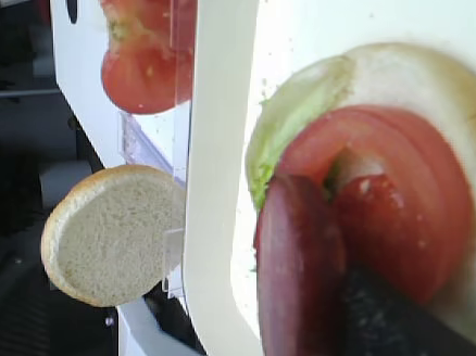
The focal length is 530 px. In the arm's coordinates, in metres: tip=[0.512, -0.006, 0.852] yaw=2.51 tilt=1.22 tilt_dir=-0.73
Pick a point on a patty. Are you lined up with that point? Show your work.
Patty: pixel (297, 292)
Where the gripper would land if it went straight down: (279, 286)
Error right in the picture: about 0.009 m
Error up in the picture: about 0.003 m
Picture right, in the arm's axes = (cos(yaw), sin(yaw)) = (cos(2.51), sin(2.51)) = (-0.807, 0.590)
Picture up, in the arm's axes = (-sin(yaw), cos(yaw)) = (-0.590, -0.807)
Move = error right * picture right + error up * picture up = 0.009 * (-0.807, 0.590) + 0.003 * (-0.590, -0.807) = (-0.009, 0.003) m
Goal = tip + move = (0.512, -0.006) + (-0.009, 0.003) = (0.503, -0.003) m
Length of the move = sqrt((-0.009)^2 + 0.003^2) = 0.009 m
Lined up (within 0.02 m)? 0.009 < 0.02, so yes
